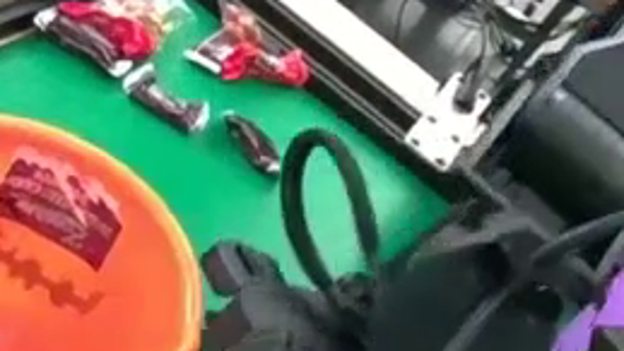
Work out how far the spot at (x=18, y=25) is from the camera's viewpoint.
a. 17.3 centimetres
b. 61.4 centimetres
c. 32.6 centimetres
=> b
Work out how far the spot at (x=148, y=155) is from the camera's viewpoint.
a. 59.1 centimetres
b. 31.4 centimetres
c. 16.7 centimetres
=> a
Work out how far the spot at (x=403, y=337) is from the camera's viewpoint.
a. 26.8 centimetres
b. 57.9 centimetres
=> a
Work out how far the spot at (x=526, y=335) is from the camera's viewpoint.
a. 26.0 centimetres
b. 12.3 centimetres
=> a
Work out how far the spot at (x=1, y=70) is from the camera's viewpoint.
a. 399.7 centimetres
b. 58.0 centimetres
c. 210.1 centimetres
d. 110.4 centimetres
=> b
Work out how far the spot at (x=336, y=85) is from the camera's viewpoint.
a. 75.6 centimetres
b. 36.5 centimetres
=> a
